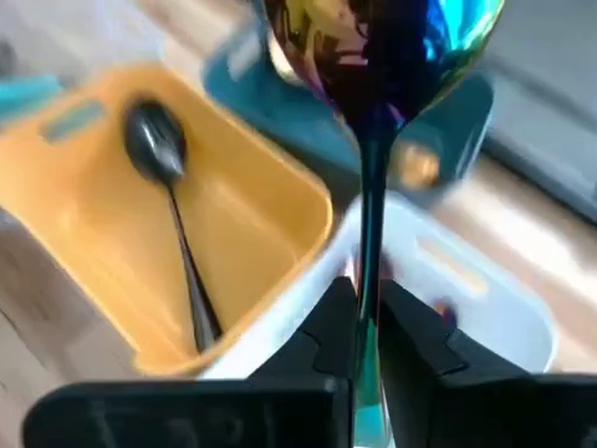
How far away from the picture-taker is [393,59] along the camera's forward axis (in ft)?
0.237

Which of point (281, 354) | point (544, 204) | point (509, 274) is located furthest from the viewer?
point (544, 204)

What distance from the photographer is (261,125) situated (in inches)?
11.08

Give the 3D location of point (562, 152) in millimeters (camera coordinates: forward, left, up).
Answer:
(365, -254, 69)

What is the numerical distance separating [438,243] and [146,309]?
0.207 meters

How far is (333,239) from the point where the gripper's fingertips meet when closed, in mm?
140

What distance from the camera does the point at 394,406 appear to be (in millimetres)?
79

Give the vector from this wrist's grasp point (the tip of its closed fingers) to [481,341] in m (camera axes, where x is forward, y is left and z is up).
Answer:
(0.135, -0.095, -0.055)

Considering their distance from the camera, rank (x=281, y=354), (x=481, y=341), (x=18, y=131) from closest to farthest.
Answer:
(x=281, y=354) < (x=481, y=341) < (x=18, y=131)

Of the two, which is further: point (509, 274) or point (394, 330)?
point (509, 274)

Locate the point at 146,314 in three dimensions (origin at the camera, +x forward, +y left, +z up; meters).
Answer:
(0.294, 0.107, -0.064)

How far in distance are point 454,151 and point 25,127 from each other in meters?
0.319

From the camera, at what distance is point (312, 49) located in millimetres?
77

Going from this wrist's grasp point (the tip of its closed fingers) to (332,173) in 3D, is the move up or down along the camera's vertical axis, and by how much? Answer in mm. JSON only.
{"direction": "up", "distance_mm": 52}

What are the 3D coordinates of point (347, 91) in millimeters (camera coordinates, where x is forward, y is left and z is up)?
(78, -10, 26)

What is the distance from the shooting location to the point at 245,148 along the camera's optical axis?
282mm

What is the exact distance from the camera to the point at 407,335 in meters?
0.071

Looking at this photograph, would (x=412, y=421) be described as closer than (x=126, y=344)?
Yes

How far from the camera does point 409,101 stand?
0.253 ft

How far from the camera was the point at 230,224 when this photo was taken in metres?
0.327

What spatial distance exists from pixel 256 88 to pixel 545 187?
0.898 ft

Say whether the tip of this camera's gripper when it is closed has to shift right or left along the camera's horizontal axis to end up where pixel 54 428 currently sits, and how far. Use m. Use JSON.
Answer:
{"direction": "left", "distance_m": 0.041}

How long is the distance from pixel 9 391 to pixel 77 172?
15.5 cm

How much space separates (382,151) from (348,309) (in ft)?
0.110

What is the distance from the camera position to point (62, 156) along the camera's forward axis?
0.305 m

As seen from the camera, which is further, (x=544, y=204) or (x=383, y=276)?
(x=544, y=204)

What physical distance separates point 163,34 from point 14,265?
0.272 m
